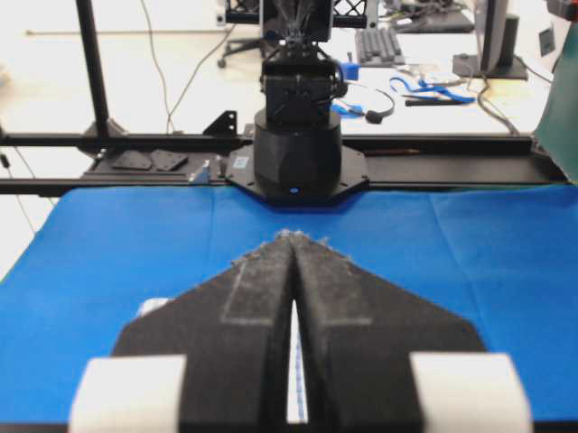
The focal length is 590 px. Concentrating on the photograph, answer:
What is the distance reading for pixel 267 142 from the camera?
72.9 cm

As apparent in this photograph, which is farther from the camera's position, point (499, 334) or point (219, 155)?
point (219, 155)

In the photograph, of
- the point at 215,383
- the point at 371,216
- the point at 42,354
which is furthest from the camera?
the point at 371,216

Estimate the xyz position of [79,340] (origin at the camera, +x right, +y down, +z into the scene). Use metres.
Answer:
(-0.193, 0.108, 0.548)

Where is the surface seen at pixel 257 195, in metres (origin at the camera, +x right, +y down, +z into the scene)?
(-0.035, -0.038, 0.748)

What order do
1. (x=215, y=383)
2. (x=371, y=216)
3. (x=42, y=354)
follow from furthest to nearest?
(x=371, y=216) > (x=42, y=354) > (x=215, y=383)

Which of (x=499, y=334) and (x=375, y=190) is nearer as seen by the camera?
(x=499, y=334)

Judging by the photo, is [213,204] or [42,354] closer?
[42,354]

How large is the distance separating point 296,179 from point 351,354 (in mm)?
661

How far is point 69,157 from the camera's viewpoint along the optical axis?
3.046 ft

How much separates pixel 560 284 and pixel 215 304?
60.5 centimetres

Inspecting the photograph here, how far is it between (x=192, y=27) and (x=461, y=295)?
2989 mm

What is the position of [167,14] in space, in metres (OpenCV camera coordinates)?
(-0.648, -1.157, 3.227)

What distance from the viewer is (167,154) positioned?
0.882m

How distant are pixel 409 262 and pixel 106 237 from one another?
0.354 meters

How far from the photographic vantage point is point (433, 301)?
0.593 m

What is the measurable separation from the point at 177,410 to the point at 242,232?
0.629 m

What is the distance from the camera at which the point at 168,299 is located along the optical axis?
59.5 cm

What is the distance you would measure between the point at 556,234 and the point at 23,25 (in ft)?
10.422

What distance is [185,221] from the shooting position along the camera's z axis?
729mm

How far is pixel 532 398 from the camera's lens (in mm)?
489

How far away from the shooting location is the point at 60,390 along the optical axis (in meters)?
0.496

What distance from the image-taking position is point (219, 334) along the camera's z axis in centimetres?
8.3
